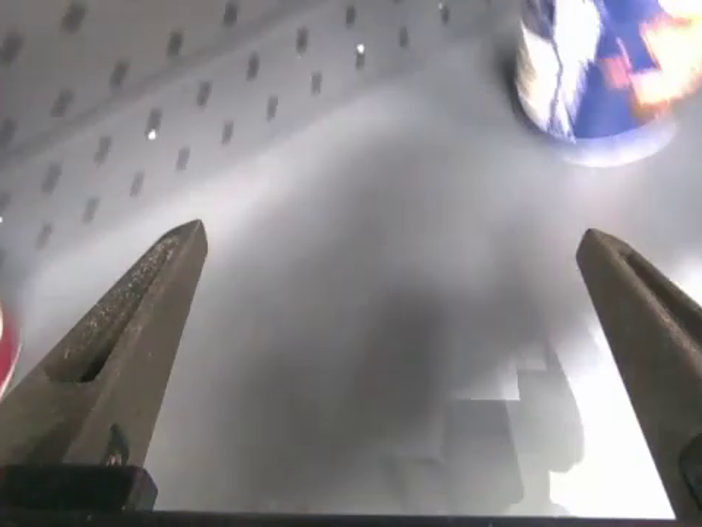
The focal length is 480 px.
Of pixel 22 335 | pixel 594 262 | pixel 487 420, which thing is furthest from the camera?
pixel 22 335

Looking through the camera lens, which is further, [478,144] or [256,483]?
[478,144]

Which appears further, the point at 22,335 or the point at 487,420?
the point at 22,335

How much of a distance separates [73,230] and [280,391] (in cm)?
13.4

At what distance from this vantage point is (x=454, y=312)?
0.18m

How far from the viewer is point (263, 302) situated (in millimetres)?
195

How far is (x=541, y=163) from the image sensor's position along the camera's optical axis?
0.21m

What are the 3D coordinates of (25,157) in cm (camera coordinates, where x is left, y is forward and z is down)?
(13.2, 19.2, -4.3)

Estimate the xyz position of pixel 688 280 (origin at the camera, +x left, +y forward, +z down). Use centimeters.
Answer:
(-12.7, 17.8, 0.6)

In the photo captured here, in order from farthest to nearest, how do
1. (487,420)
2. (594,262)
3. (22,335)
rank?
1. (22,335)
2. (487,420)
3. (594,262)

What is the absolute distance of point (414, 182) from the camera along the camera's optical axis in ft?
0.71

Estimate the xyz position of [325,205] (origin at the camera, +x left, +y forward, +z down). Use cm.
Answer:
(1.2, 21.8, -2.6)

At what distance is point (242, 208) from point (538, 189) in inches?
5.28

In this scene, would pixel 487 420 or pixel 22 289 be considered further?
pixel 22 289

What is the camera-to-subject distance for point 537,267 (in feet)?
0.61

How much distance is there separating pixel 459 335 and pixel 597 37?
11.4 centimetres

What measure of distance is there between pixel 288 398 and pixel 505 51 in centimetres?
20.4

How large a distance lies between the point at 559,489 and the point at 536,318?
57 millimetres

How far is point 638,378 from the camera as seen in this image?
3.81 inches

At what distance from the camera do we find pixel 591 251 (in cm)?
11.5

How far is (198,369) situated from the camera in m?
0.18

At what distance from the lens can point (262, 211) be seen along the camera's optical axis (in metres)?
0.22
